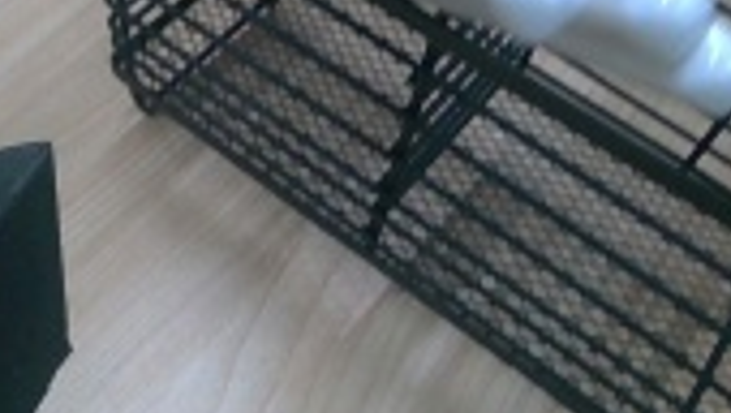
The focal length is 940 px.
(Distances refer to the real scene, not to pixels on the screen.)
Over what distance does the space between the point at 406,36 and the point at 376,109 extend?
0.03 meters

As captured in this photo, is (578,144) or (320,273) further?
(578,144)

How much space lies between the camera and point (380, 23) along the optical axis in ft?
1.07

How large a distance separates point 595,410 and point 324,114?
0.12m

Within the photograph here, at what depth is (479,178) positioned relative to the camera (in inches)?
12.02

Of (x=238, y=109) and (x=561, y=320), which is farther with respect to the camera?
(x=238, y=109)

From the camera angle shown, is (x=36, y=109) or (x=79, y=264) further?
(x=36, y=109)

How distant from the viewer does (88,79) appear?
1.010 ft

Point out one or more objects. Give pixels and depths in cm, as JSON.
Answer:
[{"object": "basket", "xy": [406, 118], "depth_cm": 20.6}]

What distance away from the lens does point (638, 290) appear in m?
0.29

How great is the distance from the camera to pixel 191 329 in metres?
0.27

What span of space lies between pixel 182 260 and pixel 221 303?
18 millimetres

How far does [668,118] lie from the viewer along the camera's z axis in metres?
0.33

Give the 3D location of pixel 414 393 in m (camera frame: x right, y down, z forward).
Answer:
(0.013, 0.052, 0.269)

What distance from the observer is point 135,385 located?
25.9 centimetres

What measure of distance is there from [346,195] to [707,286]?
0.380 feet

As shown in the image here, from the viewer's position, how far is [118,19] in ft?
0.86

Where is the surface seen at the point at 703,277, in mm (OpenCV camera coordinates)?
(105, 22, 300)
